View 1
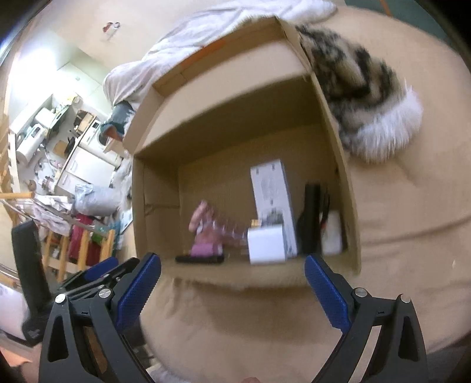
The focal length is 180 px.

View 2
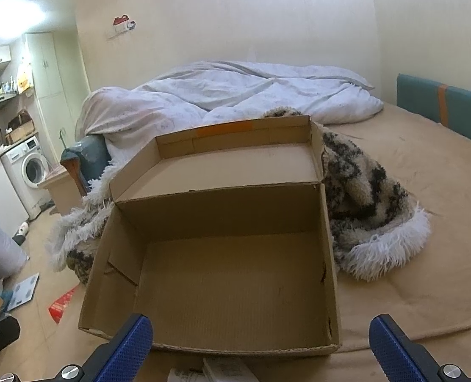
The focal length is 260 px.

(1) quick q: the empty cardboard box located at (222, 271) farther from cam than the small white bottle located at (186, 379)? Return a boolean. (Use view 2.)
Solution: True
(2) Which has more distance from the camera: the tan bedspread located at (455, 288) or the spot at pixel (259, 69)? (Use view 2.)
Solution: The spot at pixel (259, 69)
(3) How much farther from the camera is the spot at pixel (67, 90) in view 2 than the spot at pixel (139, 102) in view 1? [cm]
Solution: 236.7 cm
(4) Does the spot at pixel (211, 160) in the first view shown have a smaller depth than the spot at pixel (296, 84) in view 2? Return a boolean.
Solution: True
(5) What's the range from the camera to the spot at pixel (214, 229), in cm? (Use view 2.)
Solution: 37.4 cm
